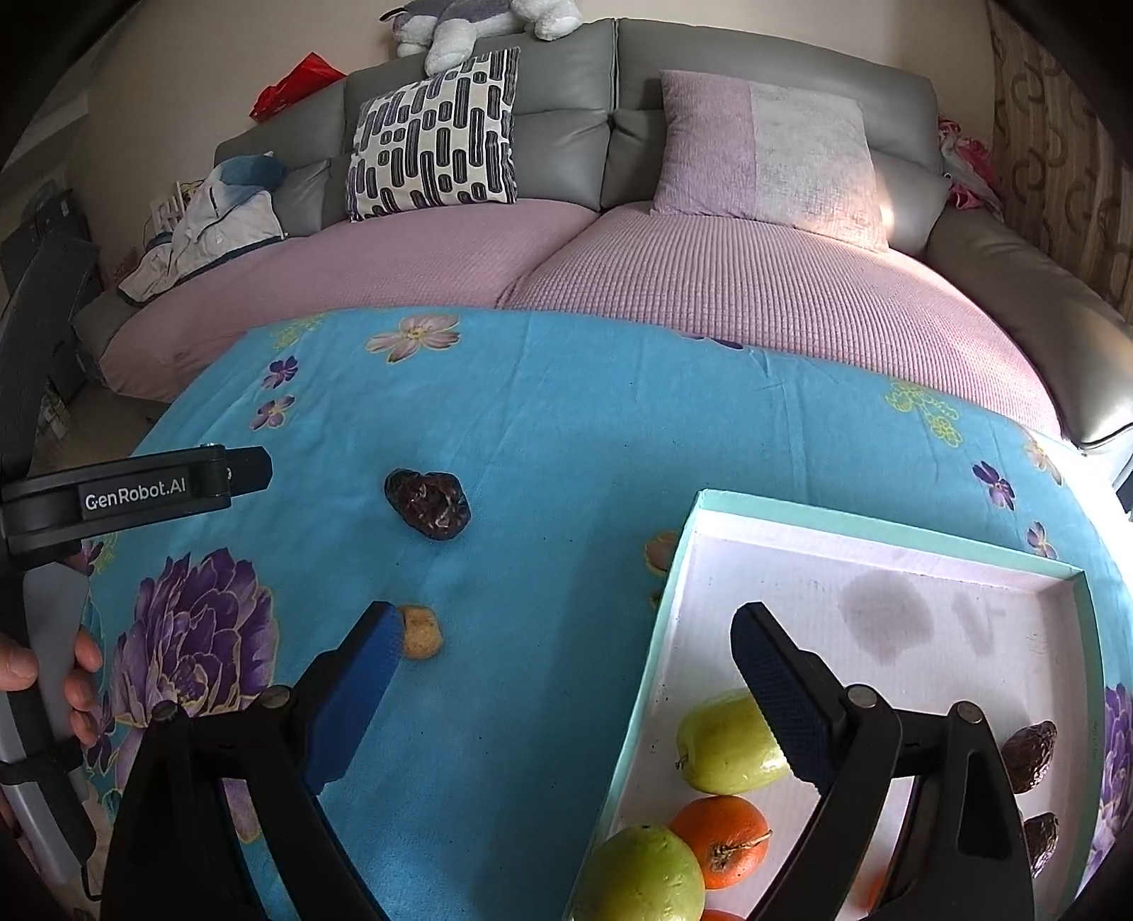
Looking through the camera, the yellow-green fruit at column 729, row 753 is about 109 millimetres away.
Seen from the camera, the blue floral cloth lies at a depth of 257 millimetres.
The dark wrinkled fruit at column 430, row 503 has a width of 30 millimetres.
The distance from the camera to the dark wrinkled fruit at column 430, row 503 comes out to 198 millimetres.
